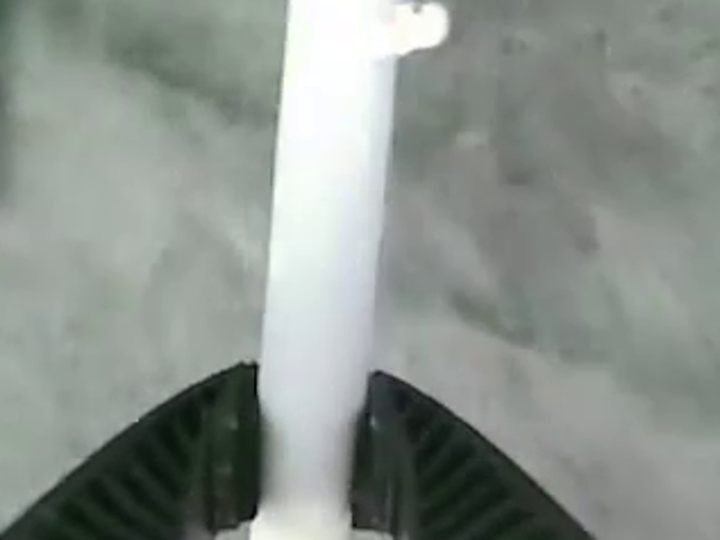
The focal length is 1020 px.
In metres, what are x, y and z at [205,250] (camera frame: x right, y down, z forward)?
(-0.025, -0.003, 0.166)

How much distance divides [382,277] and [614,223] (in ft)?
0.12

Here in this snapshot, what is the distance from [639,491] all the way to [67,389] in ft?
0.34

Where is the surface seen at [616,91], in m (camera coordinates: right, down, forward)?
(0.038, -0.027, 0.151)

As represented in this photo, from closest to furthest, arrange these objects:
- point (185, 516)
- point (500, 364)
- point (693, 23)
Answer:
point (185, 516) → point (693, 23) → point (500, 364)

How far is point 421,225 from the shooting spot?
6.39 inches

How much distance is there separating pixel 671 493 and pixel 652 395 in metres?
0.02

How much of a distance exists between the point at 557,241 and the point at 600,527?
59 millimetres

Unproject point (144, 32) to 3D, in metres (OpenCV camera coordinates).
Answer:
(-0.032, -0.035, 0.150)

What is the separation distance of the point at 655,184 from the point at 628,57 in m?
0.02

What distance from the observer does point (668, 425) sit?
177mm

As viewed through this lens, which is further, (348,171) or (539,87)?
(539,87)

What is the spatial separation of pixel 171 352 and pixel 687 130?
9.1cm

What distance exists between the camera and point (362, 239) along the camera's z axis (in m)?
0.12

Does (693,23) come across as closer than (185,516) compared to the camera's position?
No

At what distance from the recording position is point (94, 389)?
0.590ft

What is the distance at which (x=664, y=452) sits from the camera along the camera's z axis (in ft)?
0.59

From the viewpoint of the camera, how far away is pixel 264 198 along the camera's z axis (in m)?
0.16

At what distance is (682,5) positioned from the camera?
0.14 metres

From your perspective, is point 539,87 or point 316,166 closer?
point 316,166

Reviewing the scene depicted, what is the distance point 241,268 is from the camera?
16.8cm

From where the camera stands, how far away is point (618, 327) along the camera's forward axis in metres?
0.17

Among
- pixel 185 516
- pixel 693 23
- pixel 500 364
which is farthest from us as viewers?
pixel 500 364
